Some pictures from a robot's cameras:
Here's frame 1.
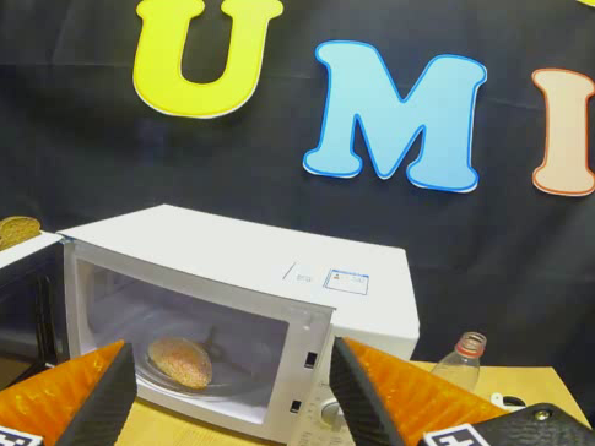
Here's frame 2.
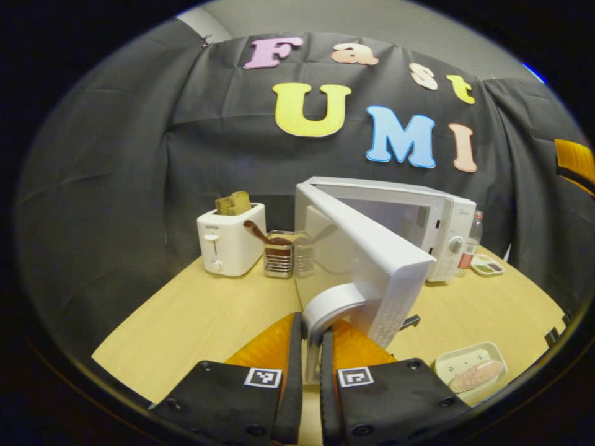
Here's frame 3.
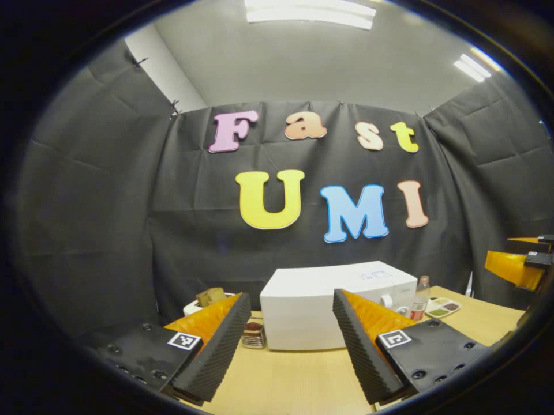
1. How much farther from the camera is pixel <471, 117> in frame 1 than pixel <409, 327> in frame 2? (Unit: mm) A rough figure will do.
437 mm.
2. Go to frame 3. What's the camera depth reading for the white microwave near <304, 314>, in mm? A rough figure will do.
407 mm.
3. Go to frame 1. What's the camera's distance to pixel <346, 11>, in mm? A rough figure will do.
743 mm.
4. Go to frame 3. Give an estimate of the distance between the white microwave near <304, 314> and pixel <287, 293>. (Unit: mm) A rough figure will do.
86 mm.
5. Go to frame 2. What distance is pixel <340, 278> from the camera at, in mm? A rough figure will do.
154 mm.
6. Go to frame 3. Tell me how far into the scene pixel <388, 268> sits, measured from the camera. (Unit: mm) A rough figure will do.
521 mm.
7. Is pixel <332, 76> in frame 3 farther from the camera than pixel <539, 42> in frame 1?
Yes.
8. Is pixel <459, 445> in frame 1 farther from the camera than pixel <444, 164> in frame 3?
No.
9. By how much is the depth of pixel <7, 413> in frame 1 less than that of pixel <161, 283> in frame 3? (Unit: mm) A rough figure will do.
670 mm.
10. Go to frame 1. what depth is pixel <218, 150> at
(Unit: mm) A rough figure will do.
811 mm.
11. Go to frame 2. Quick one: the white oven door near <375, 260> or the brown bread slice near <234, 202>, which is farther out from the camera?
The brown bread slice.
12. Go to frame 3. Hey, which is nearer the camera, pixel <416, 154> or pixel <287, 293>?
Pixel <287, 293>.
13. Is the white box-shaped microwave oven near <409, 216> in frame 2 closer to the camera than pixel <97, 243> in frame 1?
No.
